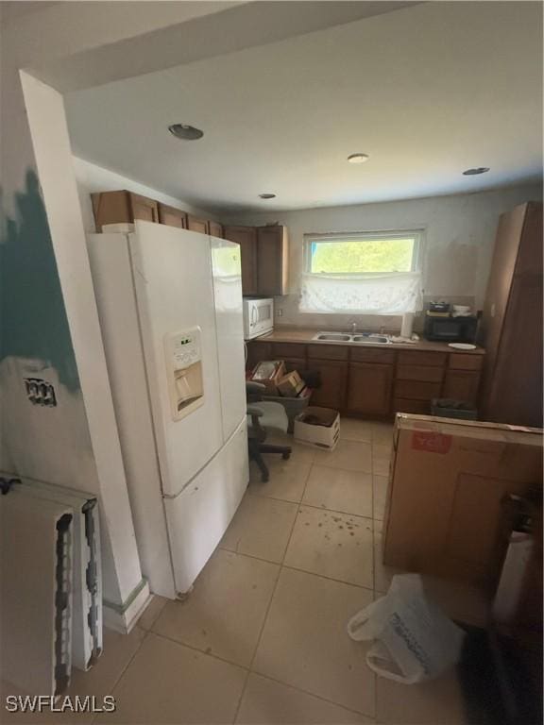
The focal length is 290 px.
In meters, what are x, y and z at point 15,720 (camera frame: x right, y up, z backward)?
(-0.89, -1.24, -1.01)

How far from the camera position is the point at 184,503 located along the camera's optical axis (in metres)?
1.30

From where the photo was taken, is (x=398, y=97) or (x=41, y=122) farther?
(x=398, y=97)

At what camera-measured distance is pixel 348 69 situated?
1.14m

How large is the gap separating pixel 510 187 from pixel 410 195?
2.74 feet

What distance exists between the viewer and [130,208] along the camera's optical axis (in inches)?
82.3

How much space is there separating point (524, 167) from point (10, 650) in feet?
12.9

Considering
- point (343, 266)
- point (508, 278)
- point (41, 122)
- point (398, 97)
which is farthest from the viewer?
point (343, 266)

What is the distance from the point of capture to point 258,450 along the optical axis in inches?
89.1

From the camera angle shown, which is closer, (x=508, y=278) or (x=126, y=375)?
(x=126, y=375)

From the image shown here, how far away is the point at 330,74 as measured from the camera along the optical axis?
1.17 m

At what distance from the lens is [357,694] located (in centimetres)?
107

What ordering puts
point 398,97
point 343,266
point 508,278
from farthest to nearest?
point 343,266 → point 508,278 → point 398,97

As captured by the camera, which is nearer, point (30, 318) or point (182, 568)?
point (30, 318)

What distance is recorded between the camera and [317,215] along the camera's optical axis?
3359 mm

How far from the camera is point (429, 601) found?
1272mm

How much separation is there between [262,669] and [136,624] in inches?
23.1

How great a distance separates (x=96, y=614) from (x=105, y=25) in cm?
189

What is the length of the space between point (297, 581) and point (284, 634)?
240 mm

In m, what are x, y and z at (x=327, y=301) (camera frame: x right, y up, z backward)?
(0.67, 0.74, -3.55)

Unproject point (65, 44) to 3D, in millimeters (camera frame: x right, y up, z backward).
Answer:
(-529, 815, -750)

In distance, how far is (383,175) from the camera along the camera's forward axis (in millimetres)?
2271

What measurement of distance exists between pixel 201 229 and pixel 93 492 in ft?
8.27
